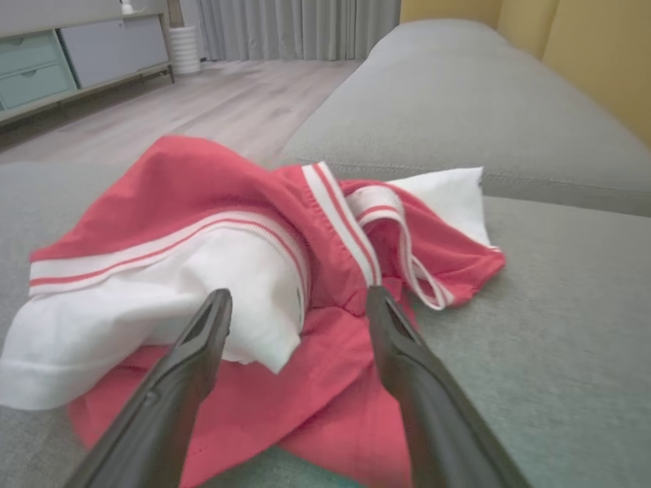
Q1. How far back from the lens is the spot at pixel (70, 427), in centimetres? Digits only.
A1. 12.7

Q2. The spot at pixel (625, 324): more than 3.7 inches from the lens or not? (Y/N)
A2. Y

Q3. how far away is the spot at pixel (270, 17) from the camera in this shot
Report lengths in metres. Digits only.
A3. 3.313

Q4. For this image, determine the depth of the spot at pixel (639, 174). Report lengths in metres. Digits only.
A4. 0.439

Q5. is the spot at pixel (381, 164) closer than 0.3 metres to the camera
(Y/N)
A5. N

